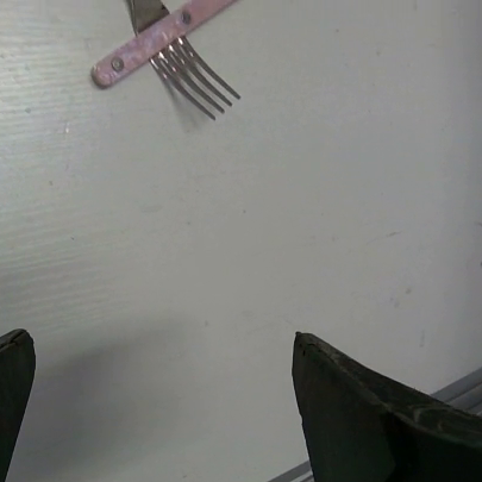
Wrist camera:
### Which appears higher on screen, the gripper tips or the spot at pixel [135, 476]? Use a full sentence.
The gripper tips are higher in the photo.

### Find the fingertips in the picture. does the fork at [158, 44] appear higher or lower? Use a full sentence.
In the picture, the fork at [158, 44] appears higher than the fingertips.

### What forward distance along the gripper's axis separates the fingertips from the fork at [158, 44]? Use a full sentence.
Looking down the gripper's axis, the fingertips are behind the fork at [158, 44] by 6.4 inches.

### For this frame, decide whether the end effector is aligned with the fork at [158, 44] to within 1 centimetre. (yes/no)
No

